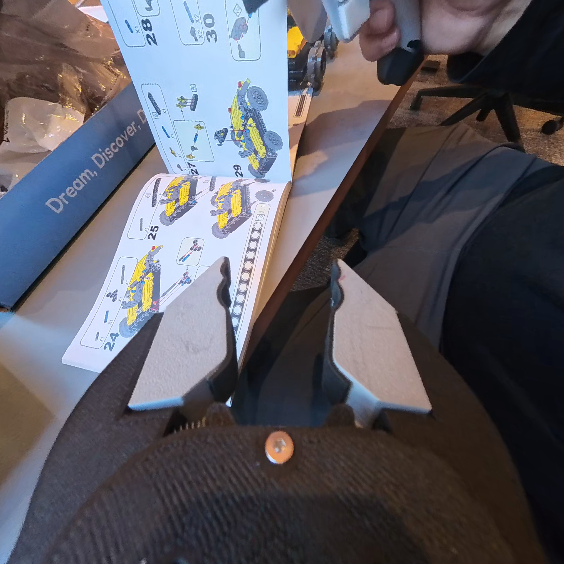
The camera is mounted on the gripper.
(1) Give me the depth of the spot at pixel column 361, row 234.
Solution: 394 millimeters
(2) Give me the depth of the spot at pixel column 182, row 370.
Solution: 69 millimeters
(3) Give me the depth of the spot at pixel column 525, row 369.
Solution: 154 millimeters
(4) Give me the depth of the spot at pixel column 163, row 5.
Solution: 141 millimeters
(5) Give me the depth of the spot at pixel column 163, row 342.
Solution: 79 millimeters
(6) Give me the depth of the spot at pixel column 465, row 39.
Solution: 187 millimeters
